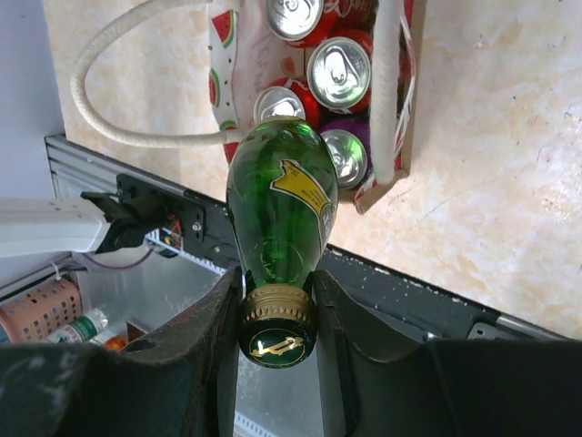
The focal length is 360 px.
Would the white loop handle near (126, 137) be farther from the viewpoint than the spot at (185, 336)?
Yes.
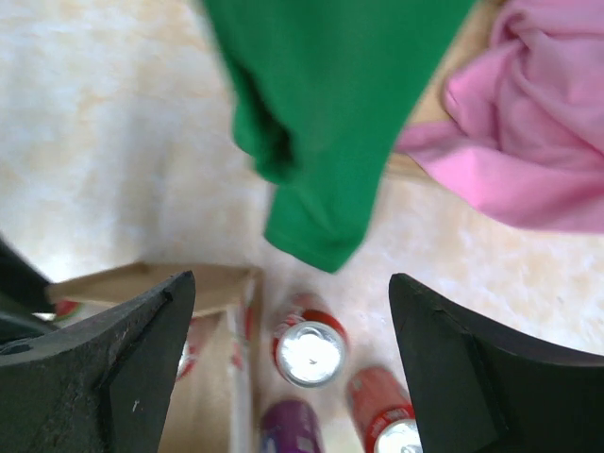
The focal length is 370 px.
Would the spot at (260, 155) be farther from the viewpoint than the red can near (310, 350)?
No.
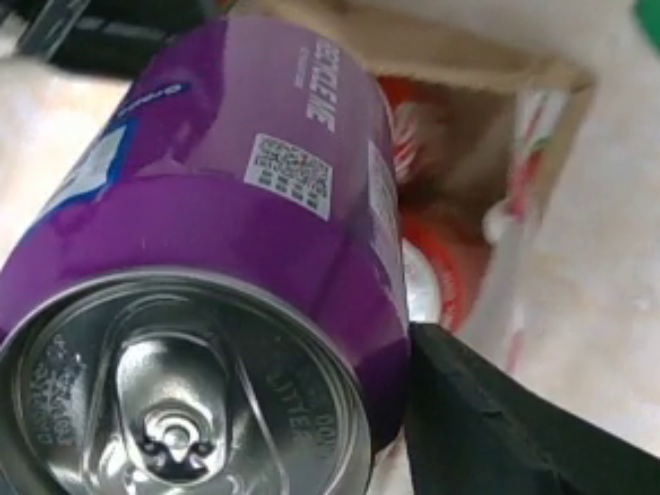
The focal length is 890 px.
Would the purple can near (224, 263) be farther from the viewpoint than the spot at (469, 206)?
No.
